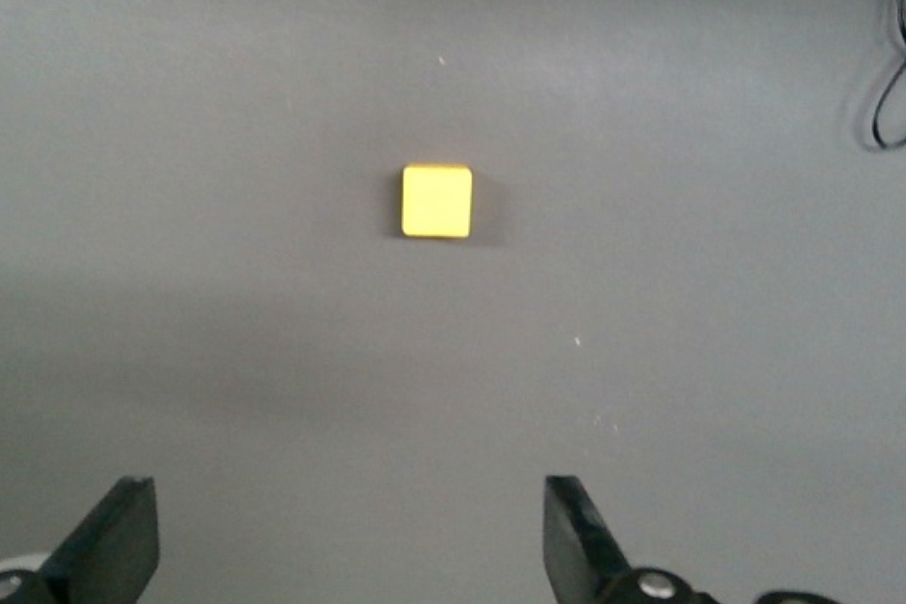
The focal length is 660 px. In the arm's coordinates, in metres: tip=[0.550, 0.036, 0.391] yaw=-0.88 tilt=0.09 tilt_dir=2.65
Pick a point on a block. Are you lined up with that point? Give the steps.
Block: pixel (436, 199)
Spot straight below the gripper: (404, 264)
Gap right in the image ≈ 0.027 m
Gap up in the image ≈ 0.058 m
Image right, in the arm's axes = (cos(yaw), sin(yaw)) = (cos(-0.88), sin(-0.88)) = (0.637, -0.771)
Image up, in the arm's axes = (-sin(yaw), cos(yaw)) = (0.771, 0.637)
Move = gap right × image right + gap up × image up = 0.027 × (0.637, -0.771) + 0.058 × (0.771, 0.637) = (0.062, 0.016) m
Target = tip + move = (0.550, 0.036) + (0.062, 0.016) = (0.612, 0.052) m
Length of the move = √(0.062² + 0.016²) = 0.064 m
Lined up (within 0.02 m)? 0.064 ≥ 0.02, so no
